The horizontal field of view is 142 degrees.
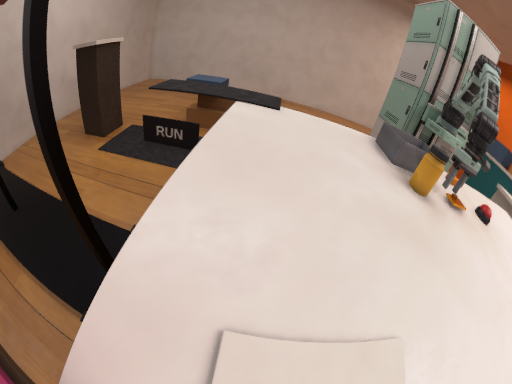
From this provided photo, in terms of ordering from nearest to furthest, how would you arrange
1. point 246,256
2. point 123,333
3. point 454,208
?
point 123,333, point 246,256, point 454,208

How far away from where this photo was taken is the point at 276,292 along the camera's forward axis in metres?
0.19

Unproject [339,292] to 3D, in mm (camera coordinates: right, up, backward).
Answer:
(95, -114, -201)

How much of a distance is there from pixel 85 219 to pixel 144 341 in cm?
63.1

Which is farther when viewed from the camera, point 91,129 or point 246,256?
point 91,129

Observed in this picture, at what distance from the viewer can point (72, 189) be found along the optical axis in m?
0.45

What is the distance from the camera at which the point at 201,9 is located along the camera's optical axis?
2959 mm

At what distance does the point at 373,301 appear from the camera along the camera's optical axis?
0.639ft

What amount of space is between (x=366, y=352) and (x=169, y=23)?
17.308ft

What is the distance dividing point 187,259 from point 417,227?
41.5 cm

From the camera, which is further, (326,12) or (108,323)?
(326,12)

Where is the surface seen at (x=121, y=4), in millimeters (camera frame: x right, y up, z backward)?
(-2379, 3316, -1979)

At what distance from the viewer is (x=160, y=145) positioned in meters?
1.80

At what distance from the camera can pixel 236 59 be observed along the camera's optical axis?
11.958 feet

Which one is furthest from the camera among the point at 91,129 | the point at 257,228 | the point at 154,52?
the point at 154,52

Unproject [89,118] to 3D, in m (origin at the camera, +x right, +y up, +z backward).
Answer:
(-1.800, 0.795, -1.617)

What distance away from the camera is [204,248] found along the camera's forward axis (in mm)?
216

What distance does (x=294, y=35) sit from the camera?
317.8 centimetres

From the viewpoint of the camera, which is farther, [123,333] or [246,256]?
[246,256]

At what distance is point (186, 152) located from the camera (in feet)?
5.85

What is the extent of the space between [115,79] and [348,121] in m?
4.24

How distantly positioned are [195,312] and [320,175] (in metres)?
0.32

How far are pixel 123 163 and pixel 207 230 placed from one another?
1.69 m
